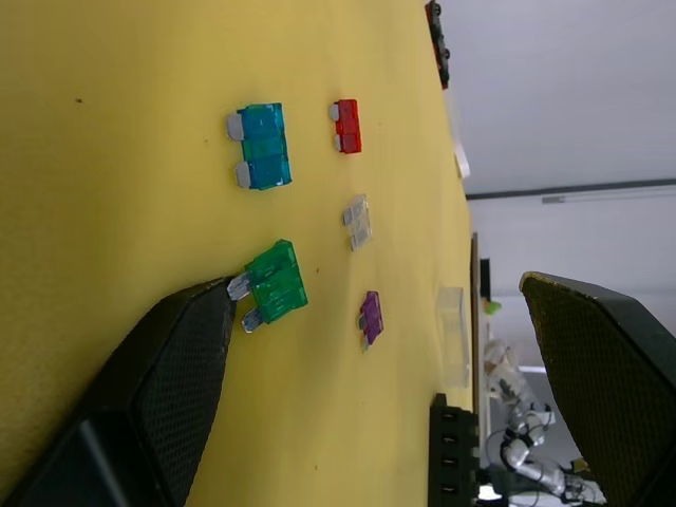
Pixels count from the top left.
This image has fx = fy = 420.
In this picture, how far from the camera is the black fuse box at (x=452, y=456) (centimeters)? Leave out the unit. 27.9
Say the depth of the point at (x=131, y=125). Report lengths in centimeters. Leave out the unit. 6.9
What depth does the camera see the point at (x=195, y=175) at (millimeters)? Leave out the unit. 83
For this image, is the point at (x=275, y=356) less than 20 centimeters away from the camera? yep
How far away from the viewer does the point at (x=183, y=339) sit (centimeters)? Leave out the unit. 6.6
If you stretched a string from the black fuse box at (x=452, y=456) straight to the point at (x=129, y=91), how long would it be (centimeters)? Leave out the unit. 28.9
